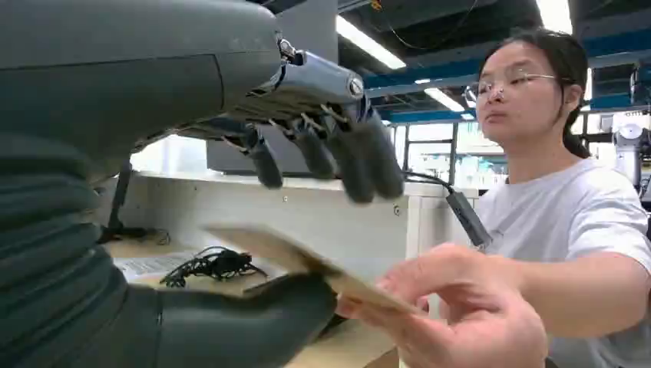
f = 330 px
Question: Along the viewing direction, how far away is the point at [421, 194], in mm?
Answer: 381 mm

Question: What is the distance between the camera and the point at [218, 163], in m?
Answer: 0.671 m

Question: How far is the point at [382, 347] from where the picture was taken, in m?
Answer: 0.473 m

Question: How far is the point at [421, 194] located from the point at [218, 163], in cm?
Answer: 44.5 cm

